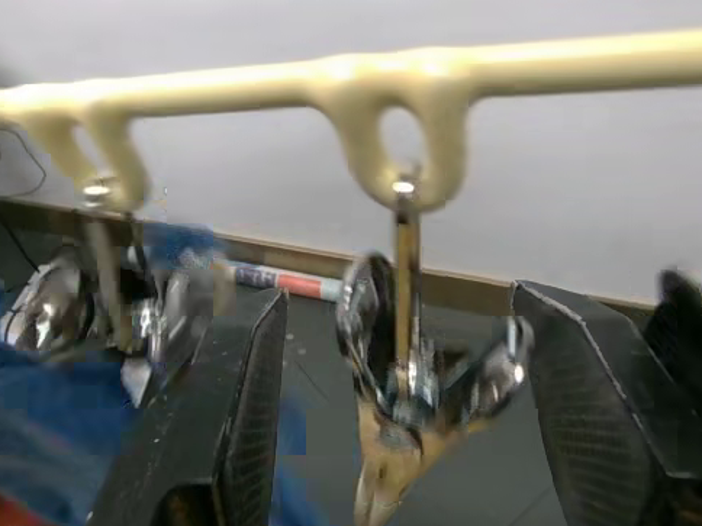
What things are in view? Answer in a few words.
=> Cream bar, hanging metal clips, blue cloth, black gripper fingers
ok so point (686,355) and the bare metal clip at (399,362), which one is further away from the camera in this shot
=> The bare metal clip at (399,362).
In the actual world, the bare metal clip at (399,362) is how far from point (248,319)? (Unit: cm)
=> Approx. 4.3 cm.
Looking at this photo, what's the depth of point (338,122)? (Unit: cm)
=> Approx. 8.3 cm.
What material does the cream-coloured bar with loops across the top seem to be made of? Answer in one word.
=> Plastic
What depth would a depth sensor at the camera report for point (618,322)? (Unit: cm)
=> Approx. 7.8 cm.
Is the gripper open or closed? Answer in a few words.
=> It is open.
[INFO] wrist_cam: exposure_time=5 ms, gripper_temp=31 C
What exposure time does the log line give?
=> The log line gives an exposure time of 5 ms.
